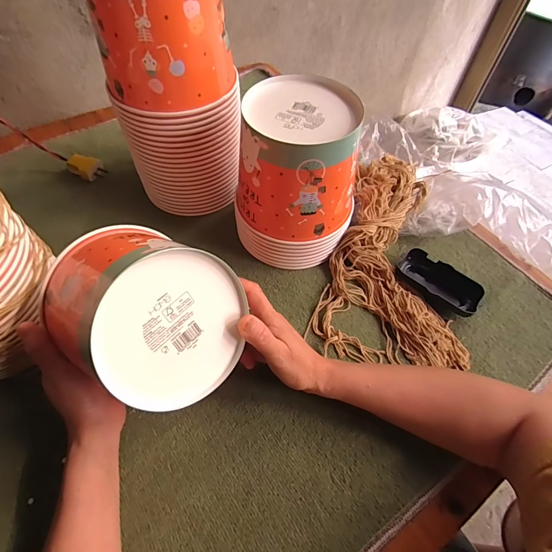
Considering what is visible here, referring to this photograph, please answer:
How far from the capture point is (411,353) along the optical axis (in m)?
0.408

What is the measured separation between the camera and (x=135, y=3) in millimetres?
312

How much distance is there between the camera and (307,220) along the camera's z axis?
1.320 ft

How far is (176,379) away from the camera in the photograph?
281mm

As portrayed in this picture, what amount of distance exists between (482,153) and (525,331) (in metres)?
0.927

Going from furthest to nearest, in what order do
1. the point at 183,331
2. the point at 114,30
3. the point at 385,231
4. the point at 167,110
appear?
the point at 385,231 > the point at 167,110 > the point at 114,30 > the point at 183,331

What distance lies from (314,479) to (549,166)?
239.3 centimetres

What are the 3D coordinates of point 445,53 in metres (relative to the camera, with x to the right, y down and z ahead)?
(0.590, -0.776, 1.175)

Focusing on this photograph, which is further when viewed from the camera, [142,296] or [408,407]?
[408,407]

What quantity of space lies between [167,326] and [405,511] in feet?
0.959

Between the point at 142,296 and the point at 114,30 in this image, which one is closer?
the point at 142,296

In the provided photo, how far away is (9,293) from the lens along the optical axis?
325mm

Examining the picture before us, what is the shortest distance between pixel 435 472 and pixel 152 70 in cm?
51.4

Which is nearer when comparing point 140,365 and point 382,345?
point 140,365

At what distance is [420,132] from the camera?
3.698ft

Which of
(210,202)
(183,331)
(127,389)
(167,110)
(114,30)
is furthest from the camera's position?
(210,202)

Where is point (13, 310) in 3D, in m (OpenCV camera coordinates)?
(-0.258, 0.034, 0.332)

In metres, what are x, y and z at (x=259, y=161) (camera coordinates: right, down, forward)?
(-0.017, -0.122, 0.359)

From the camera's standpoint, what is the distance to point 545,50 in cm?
201.7

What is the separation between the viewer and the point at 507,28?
1164 millimetres

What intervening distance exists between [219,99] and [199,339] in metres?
0.290

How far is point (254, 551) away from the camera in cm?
31.2

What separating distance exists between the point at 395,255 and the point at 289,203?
0.201 metres
